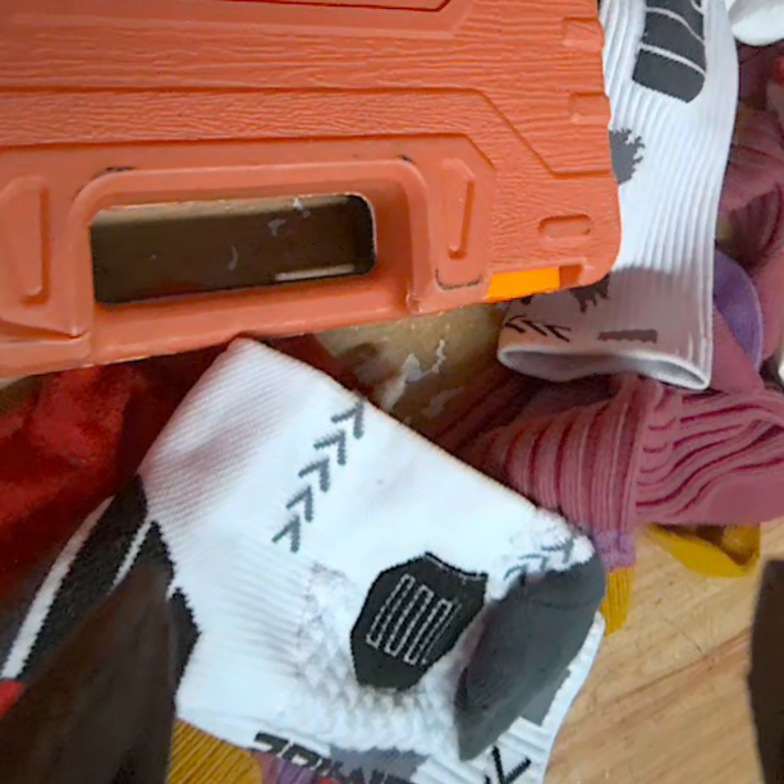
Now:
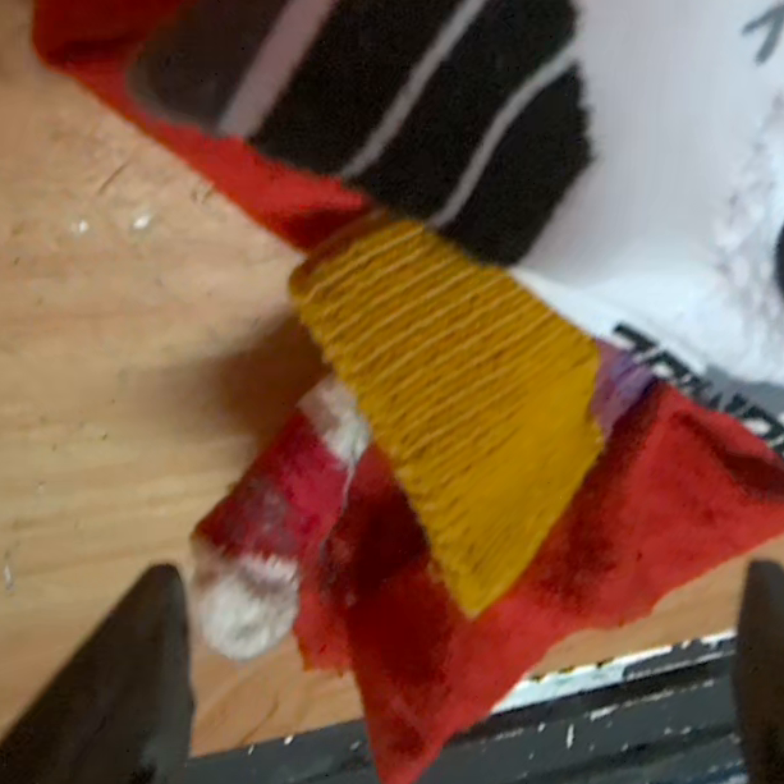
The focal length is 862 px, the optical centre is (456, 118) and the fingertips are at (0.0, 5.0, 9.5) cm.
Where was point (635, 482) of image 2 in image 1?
out of view
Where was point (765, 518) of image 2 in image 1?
out of view
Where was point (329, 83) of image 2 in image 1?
[54, 636]
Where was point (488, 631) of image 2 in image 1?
out of view
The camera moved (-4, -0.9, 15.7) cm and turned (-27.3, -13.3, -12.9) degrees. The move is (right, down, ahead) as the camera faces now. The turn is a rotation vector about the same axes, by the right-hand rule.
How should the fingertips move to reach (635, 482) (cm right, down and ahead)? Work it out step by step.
Match in image 1: out of view, so can't triangulate
Depth by eye ≈ 17.1 cm
Right of the camera ≈ 3.5 cm
Down from the camera ≈ 6.8 cm
Offset = (right, down, depth) − fingertips = (3.5, 6.8, 17.1) − (0.0, 5.0, 9.5) = (3.5, 1.8, 7.6) cm
If I closed now, would that point be between the fingertips? no
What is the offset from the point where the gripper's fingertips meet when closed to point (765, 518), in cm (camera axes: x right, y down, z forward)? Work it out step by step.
Match in image 1: out of view, so can't triangulate
Depth by eye ≈ 19.5 cm
Right of the camera ≈ 7.0 cm
Down from the camera ≈ 8.5 cm
Offset = (right, down, depth) − fingertips = (7.0, 8.5, 19.5) − (0.0, 5.0, 9.5) = (7.0, 3.5, 10.0) cm
If I closed now, would that point be between the fingertips? no
